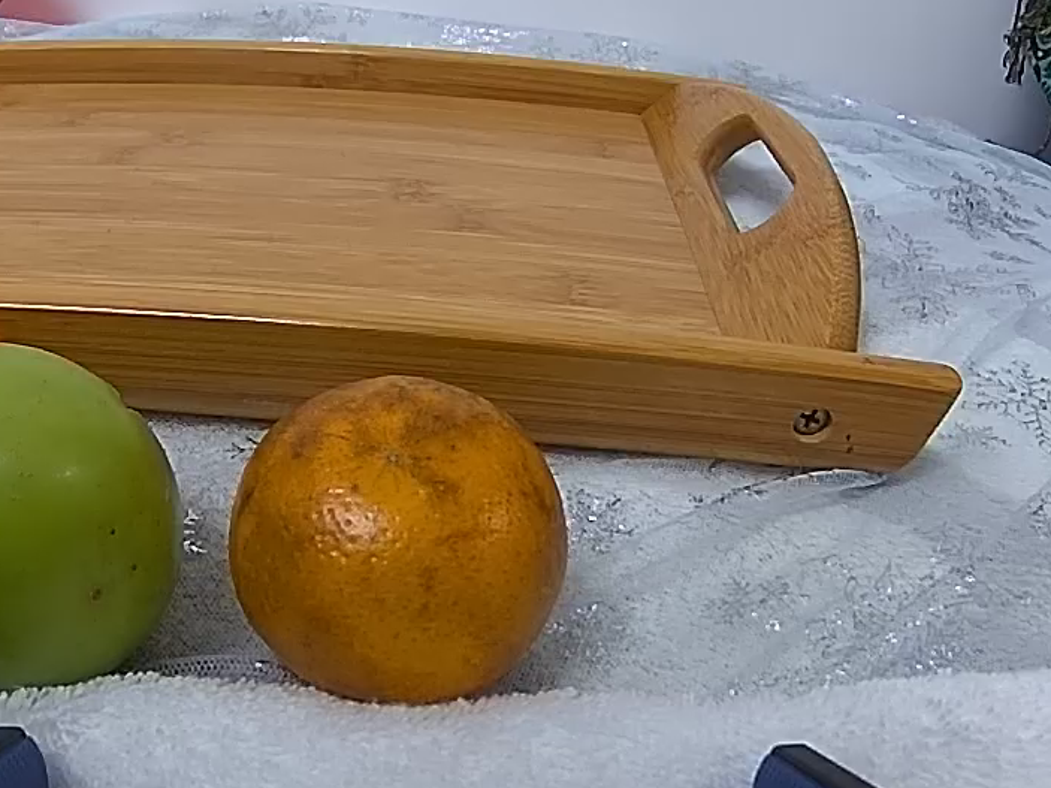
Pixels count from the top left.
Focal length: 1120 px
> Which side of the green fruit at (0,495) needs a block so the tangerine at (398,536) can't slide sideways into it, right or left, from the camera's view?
right
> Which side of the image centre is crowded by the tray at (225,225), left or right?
left
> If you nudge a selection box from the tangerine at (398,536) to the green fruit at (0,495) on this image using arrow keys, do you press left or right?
left
